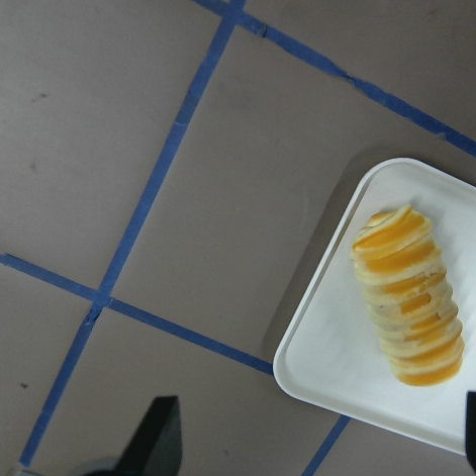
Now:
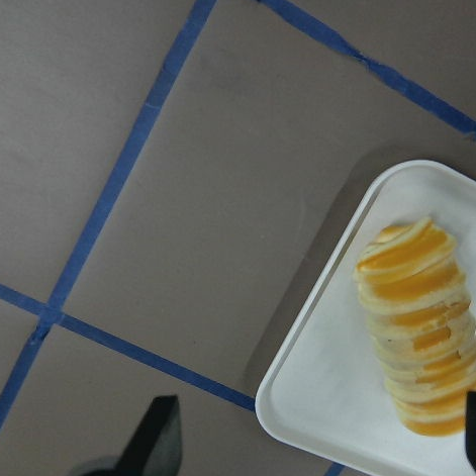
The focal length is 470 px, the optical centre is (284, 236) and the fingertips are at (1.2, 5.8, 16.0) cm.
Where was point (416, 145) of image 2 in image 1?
[397, 145]
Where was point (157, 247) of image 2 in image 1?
[187, 239]
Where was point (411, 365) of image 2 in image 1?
[400, 326]
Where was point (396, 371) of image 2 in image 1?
[388, 332]
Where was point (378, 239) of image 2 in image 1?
[368, 223]
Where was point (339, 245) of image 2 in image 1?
[337, 230]
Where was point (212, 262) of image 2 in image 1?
[233, 250]
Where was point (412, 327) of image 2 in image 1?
[399, 294]
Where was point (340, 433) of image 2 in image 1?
[345, 390]
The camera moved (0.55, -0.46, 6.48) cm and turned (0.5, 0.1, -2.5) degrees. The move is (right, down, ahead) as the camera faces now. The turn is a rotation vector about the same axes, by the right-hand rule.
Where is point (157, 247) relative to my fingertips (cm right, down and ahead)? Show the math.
Same point in image 1: (187, 239)
Lens distortion: small
With the camera's turn undone = (187, 239) rotated by (-0.5, -0.1, 2.5) degrees = (186, 239)
Disparity in x = 186 - 157 = 29 px
Pixels from centre = 186 - 284 = -98 px
Depth = (focal length * move right - pixels from centre * move ahead) / disparity = (470 * 0.55 - (-98) * 6.48) / 29 = (258.5 - (-635.04)) / 29 = 893.54 / 29 = 30.8 cm
Right of the camera = (x - centre x) * depth / focal length = (157 - 284) * 30.8 / 470 = -8.3 cm
Down from the camera = (y - centre y) * depth / focal length = (247 - 236) * 30.8 / 470 = 0.7 cm
From the fingertips = (right, down, depth) - fingertips = (-8.3, 0.7, 30.8) - (1.2, 5.8, 16.0) = (-9.5, -5.1, 14.8) cm
If I closed now, would that point be between the fingertips? no
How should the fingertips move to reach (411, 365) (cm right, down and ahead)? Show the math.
Same point in image 1: (400, 326)
Lens distortion: small
With the camera's turn undone = (400, 326) rotated by (-0.5, -0.1, 2.5) degrees = (395, 335)
Disparity in y = 335 - 365 = -30 px
Pixels from centre = 335 - 236 = 99 px
Depth = (focal length * move down - pixels from centre * move ahead) / disparity = (470 * (-0.46) - 99 * 6.48) / (-30) = (-216.2 - 641.52) / (-30) = -857.72 / (-30) = 28.6 cm
Right of the camera = (x - centre x) * depth / focal length = (411 - 284) * 28.6 / 470 = 7.7 cm
Down from the camera = (y - centre y) * depth / focal length = (365 - 236) * 28.6 / 470 = 7.8 cm
From the fingertips = (right, down, depth) - fingertips = (7.7, 7.8, 28.6) - (1.2, 5.8, 16.0) = (6.5, 2.0, 12.6) cm
If I closed now, would that point be between the fingertips? no
